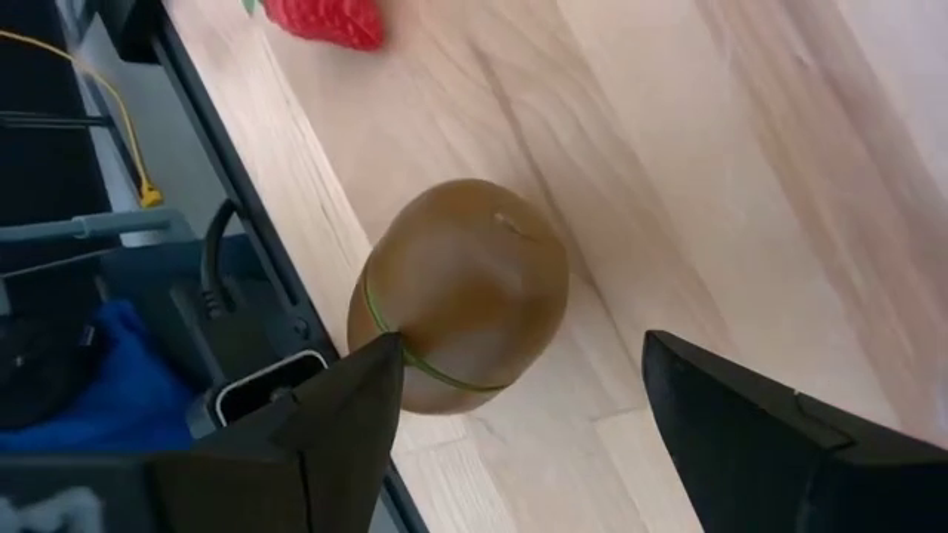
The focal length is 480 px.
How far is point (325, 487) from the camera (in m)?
0.07
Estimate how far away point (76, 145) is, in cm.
183.0
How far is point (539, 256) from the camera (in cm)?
11.1
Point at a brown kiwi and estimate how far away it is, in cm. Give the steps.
Location: (459, 293)
Edge pixels: (389, 228), (528, 368)
Apparent size = sqrt((528 - 389)**2 + (368 - 228)**2) = 197 px
Physical size ~ 4.8 cm
Distance = focal length * physical size / apparent size = 480 * 4.8 / 197 = 11.7 cm
